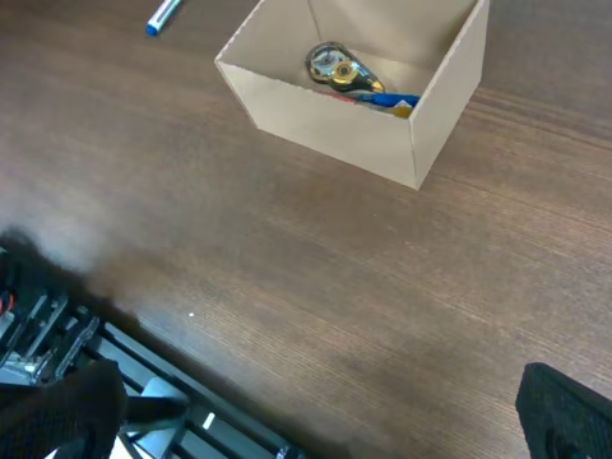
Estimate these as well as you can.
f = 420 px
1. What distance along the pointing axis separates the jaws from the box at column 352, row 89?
384 mm
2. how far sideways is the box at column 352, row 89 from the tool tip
right 28 mm
